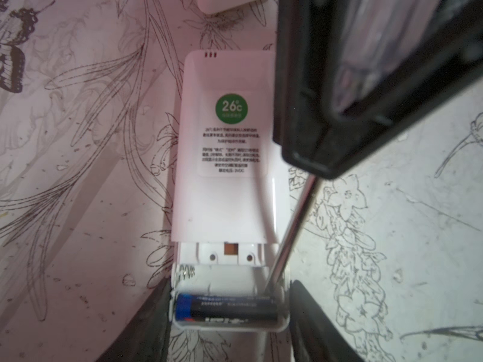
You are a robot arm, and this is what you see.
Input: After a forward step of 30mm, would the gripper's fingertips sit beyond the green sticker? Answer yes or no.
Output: No
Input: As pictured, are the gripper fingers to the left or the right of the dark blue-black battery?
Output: Right
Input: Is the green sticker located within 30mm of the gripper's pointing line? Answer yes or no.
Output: No
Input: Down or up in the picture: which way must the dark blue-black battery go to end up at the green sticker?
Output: Up
